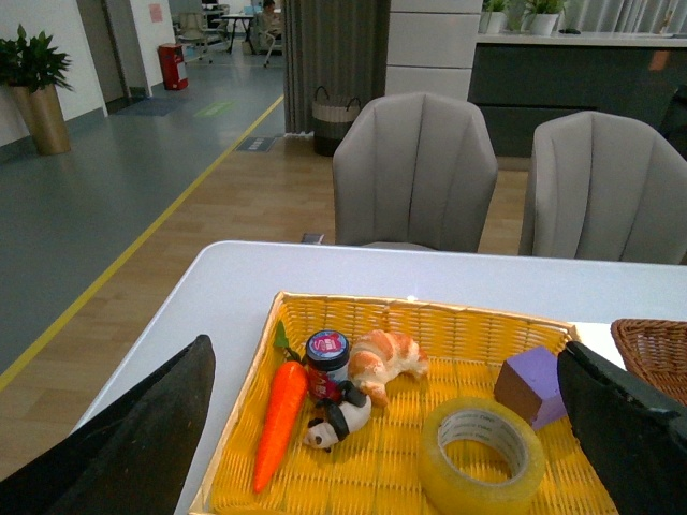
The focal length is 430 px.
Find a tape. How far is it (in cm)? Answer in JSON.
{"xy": [483, 421], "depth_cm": 43.7}
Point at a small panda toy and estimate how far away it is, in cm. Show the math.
Position in the image: (349, 415)
Endpoints: (304, 443), (364, 394)
Apparent span = √((364 − 304)² + (443 − 394)²) = 77 px
True span ≈ 7.9 cm
Distance from the camera = focal length × true span / apparent span = 430 × 7.9 / 77 = 44.1 cm
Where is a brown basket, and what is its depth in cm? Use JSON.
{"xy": [652, 346], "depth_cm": 54.5}
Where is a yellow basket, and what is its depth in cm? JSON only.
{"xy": [366, 476], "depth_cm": 42.4}
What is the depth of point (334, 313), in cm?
56.1
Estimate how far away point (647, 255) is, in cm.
104.2
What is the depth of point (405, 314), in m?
0.555
